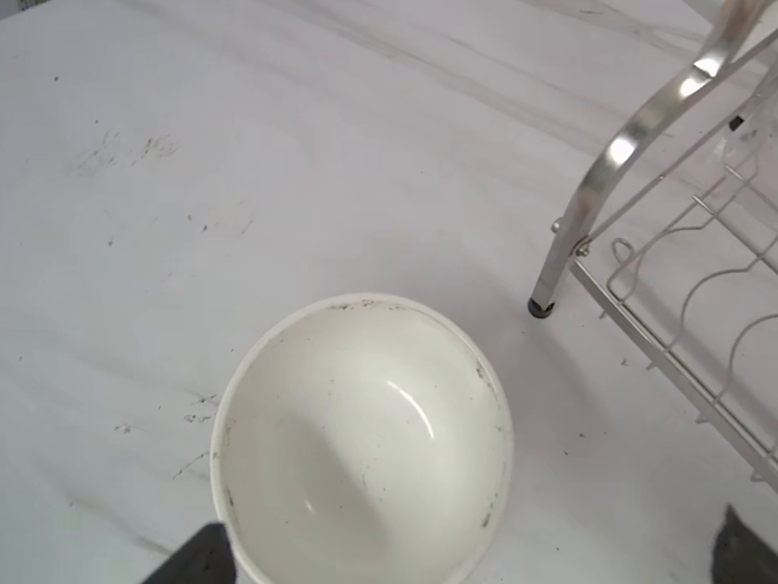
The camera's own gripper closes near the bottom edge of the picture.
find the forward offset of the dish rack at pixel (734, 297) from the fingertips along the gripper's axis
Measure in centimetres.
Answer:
24.5 cm
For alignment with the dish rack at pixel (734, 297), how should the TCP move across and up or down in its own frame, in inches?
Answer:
Right 7.3 in, then down 4.1 in
